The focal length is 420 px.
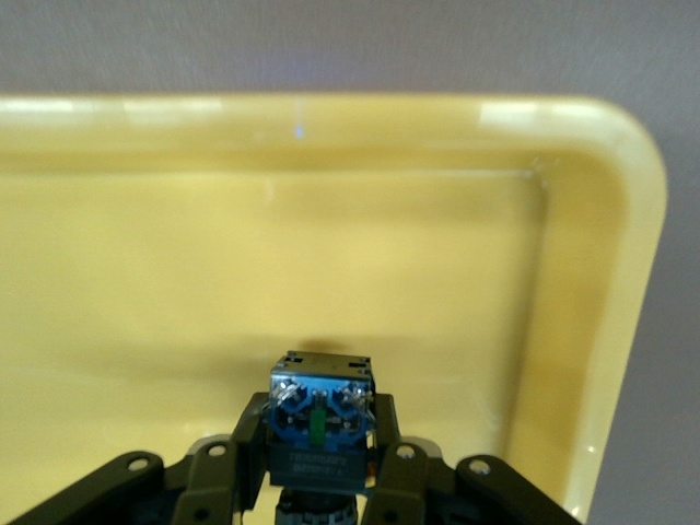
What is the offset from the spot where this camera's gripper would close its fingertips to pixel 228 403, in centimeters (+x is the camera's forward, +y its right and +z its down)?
(1.5, -4.2, -0.1)

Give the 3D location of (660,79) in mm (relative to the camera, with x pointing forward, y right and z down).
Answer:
(148, 108, -65)

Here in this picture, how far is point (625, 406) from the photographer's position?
0.639 ft

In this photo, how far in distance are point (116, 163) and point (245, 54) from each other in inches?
2.21

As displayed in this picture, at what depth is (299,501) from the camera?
14.3 centimetres

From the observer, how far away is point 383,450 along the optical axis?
121 millimetres

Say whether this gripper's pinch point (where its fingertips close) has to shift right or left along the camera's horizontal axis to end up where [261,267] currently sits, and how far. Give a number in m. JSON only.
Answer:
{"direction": "left", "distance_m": 0.024}

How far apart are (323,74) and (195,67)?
0.137 feet

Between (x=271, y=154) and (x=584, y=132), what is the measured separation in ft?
0.315

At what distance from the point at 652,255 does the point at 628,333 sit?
2.9cm

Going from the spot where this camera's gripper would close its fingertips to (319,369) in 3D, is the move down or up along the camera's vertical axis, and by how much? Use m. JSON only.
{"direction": "up", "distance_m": 0.023}

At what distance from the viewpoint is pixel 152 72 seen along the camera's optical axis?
0.136m

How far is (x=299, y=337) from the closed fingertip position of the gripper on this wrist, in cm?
3.3

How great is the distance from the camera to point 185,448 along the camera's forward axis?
185 mm

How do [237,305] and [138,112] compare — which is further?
[237,305]

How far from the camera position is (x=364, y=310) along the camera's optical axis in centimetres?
17.0

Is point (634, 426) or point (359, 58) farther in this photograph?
point (634, 426)

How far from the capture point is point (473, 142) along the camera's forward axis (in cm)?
12.6

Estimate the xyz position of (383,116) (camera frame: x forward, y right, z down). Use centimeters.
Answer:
(12.2, 0.9, -4.3)

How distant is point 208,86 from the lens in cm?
13.9

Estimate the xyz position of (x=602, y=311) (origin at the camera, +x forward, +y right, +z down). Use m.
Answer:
(0.146, 0.087, 0.016)

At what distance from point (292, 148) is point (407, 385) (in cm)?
11.2

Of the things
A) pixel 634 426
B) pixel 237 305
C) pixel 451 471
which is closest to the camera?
pixel 451 471

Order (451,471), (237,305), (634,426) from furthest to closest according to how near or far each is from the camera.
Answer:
(634,426) → (237,305) → (451,471)

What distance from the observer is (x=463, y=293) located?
170mm

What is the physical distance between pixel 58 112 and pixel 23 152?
18mm

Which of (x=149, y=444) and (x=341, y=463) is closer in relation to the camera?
(x=341, y=463)
